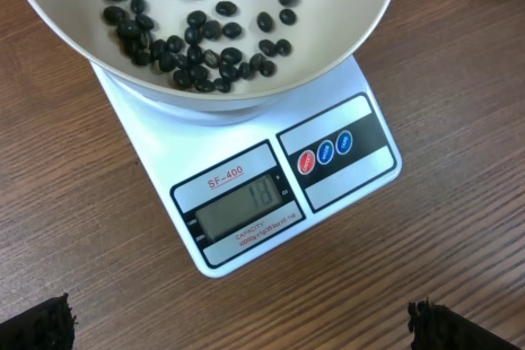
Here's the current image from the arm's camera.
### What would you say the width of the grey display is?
Roughly 2.0 centimeters.

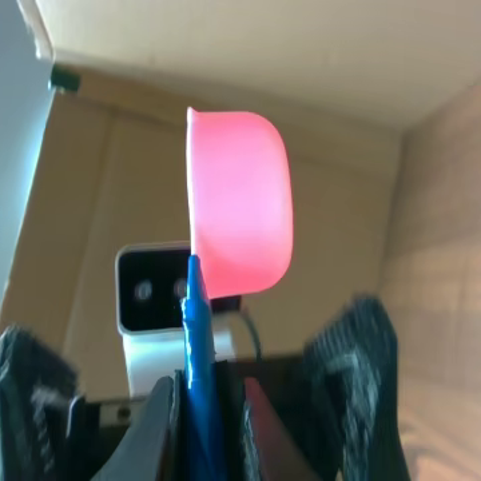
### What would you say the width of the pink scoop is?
Roughly 3.1 centimeters.

